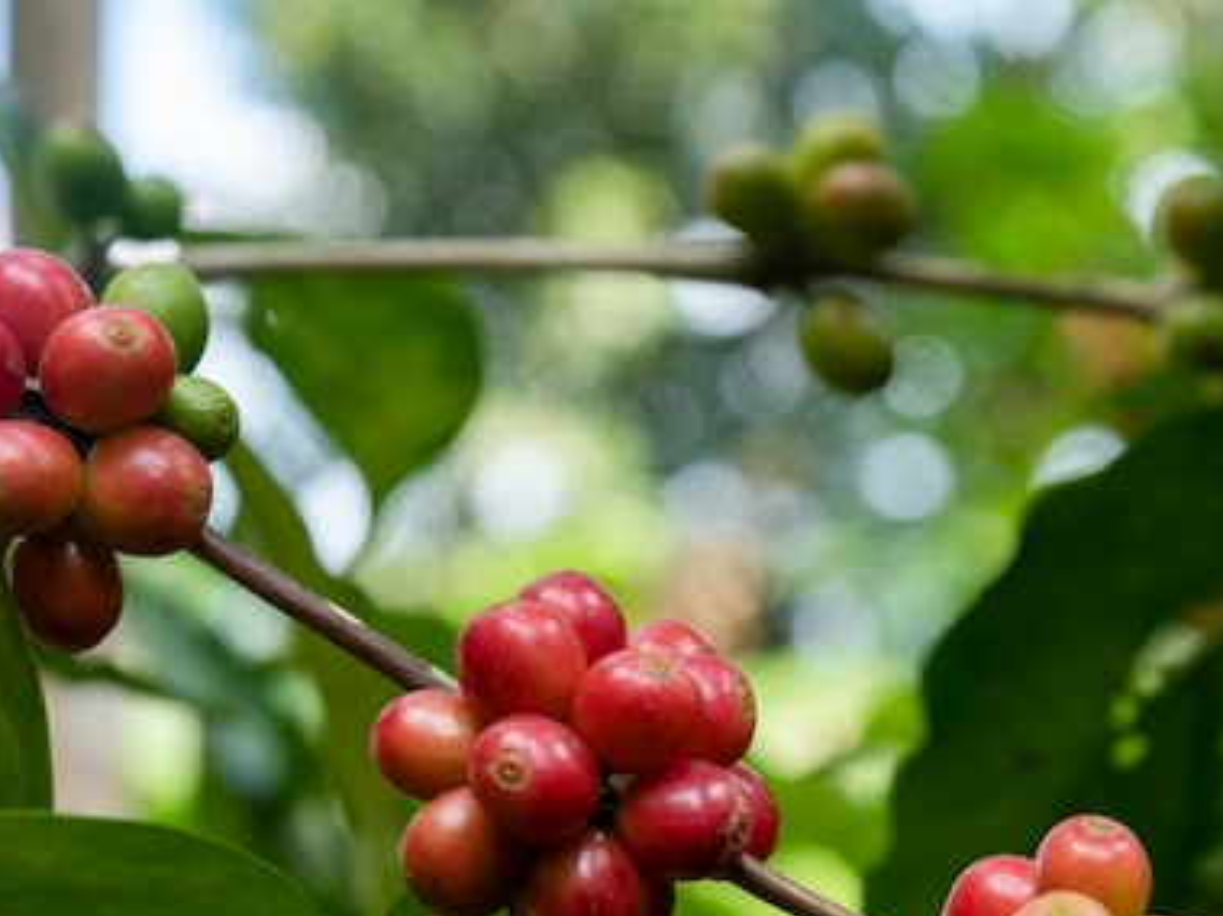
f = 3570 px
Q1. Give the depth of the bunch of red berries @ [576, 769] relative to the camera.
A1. 35.1 centimetres or so.

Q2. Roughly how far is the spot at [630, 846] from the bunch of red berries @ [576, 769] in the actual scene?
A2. Roughly 1.2 centimetres in a straight line.

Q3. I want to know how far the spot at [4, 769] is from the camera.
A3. The camera is 39.0 centimetres from the spot at [4, 769].

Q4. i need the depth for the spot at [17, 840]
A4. 34.9 centimetres or so.

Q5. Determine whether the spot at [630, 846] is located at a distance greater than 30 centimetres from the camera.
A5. yes

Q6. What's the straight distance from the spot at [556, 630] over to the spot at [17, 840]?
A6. About 5.8 centimetres, straight-line.

